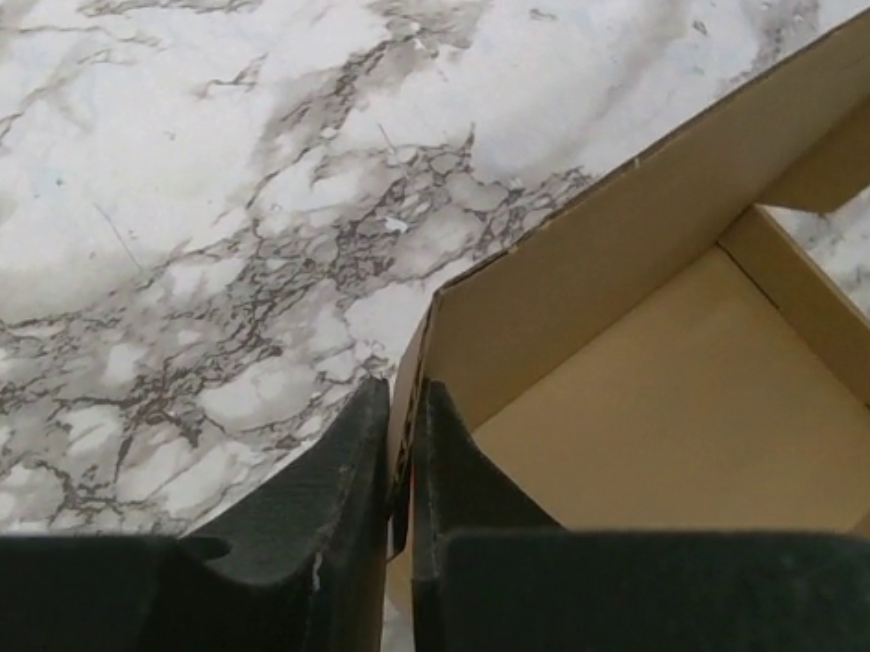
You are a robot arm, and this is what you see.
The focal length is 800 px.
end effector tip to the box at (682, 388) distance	187 millimetres
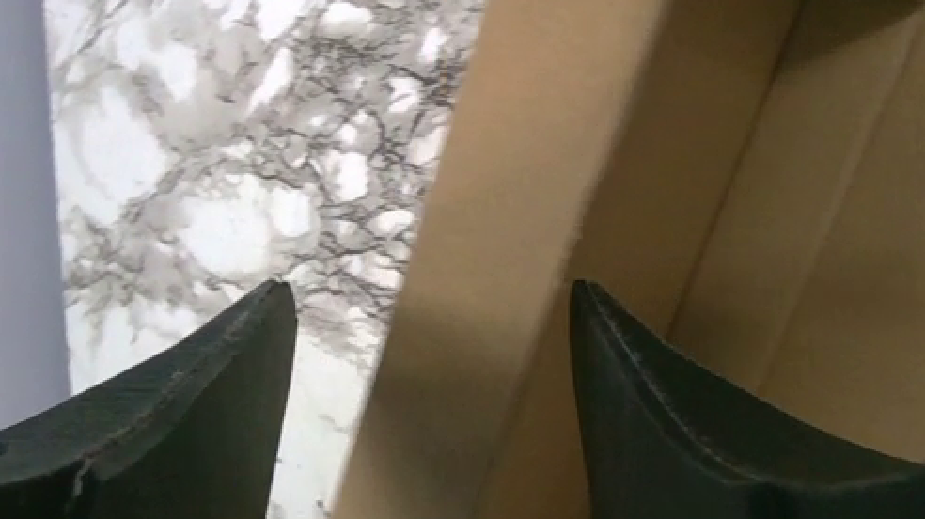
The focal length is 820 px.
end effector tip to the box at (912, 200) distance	133 millimetres
